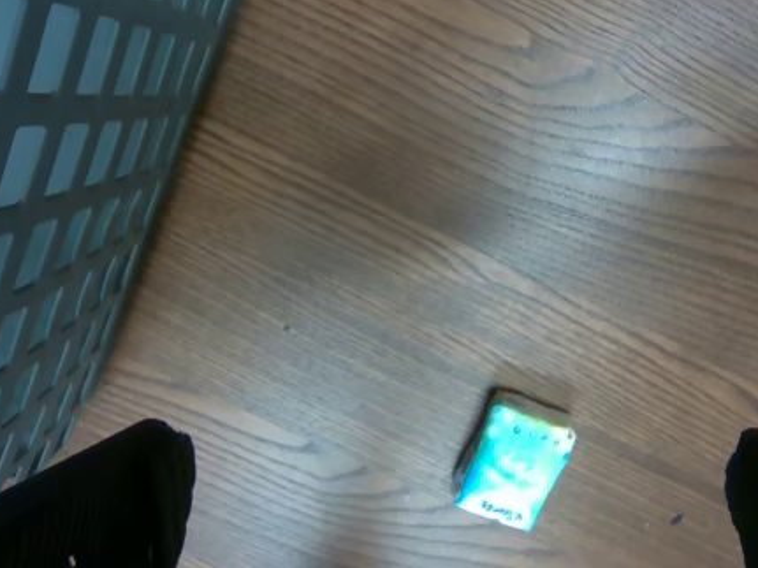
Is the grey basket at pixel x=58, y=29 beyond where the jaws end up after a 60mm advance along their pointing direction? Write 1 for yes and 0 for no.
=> 1
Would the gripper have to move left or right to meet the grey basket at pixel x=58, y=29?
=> left
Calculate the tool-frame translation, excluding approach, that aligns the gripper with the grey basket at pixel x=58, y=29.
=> 111mm to the left, 59mm up
